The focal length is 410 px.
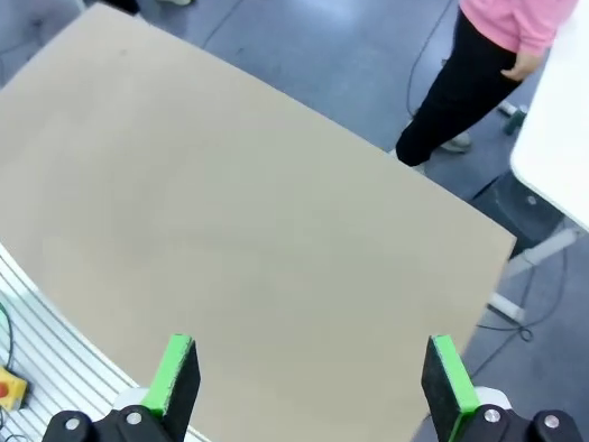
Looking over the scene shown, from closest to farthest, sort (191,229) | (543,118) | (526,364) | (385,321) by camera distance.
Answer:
(385,321) < (191,229) < (543,118) < (526,364)

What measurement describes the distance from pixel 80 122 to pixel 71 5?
217.8 centimetres

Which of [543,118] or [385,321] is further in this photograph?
[543,118]

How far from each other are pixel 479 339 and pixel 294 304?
3.856 feet

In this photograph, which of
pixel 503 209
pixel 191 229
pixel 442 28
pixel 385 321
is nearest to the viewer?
pixel 385 321

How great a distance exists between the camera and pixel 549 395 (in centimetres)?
138.5

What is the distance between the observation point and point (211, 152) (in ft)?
2.449

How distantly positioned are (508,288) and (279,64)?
1514mm

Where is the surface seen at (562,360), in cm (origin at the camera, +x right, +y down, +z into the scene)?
(117.0, 61.3, 143.6)

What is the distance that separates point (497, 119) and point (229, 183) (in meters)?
1.683

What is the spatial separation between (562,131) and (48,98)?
1.209 metres

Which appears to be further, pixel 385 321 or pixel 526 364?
pixel 526 364

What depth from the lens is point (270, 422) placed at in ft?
1.901

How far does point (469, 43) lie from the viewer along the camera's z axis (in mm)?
946

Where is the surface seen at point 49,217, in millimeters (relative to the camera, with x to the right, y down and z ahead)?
(-477, -9, 695)

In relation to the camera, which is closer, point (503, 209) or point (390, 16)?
point (503, 209)

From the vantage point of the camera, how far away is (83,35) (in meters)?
0.872

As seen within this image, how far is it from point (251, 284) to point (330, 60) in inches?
63.74

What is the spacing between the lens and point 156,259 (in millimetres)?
671

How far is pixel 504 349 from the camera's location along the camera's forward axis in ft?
4.814

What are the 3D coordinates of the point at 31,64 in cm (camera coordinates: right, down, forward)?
(-68.1, -40.3, 84.1)

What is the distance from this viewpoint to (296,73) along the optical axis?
1926mm

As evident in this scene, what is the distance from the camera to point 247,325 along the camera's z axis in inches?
24.98
